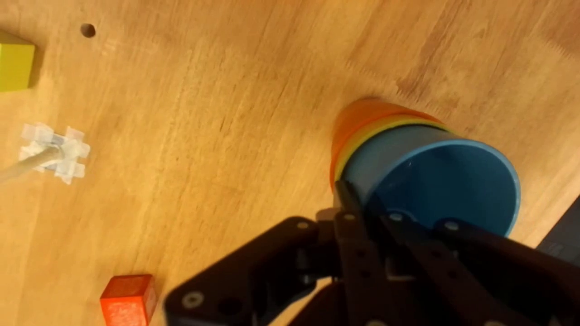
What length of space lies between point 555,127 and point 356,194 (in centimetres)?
24.6

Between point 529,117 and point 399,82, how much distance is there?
0.122 m

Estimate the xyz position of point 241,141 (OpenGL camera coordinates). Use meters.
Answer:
(-0.041, 0.019, -0.272)

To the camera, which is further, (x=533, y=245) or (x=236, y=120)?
(x=533, y=245)

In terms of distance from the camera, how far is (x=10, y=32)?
0.228m

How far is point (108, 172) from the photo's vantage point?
27.3 centimetres

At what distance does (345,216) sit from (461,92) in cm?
20.2

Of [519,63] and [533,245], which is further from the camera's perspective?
[533,245]

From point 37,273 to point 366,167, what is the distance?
0.320m

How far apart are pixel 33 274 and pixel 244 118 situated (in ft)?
0.803

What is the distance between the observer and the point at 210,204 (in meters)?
0.292

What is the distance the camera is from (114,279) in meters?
0.309

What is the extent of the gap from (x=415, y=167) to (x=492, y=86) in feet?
0.393

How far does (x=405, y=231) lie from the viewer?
0.117 m

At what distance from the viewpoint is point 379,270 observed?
90 mm

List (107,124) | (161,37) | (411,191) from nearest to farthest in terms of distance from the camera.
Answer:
(411,191) < (161,37) < (107,124)

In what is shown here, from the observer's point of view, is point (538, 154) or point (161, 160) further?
point (538, 154)

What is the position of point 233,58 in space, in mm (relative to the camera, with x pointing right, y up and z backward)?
(-43, 79, -247)

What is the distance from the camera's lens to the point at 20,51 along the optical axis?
221 millimetres

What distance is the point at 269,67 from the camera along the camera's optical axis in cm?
25.2

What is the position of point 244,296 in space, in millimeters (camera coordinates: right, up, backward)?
(-13, -35, -88)

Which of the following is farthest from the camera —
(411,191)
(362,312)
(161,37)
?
(161,37)

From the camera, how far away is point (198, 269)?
0.318 meters
